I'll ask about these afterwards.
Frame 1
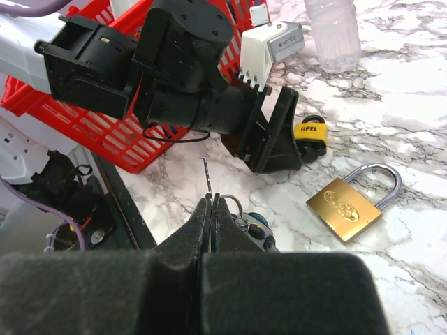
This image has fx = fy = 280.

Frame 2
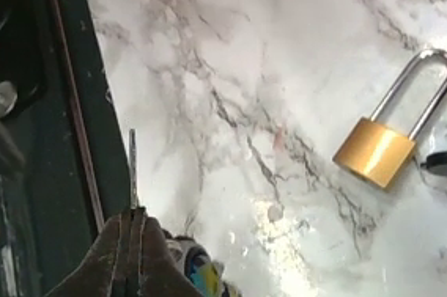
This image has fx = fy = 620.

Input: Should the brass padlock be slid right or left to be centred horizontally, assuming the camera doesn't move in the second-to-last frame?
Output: left
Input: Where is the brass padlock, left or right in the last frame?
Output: right
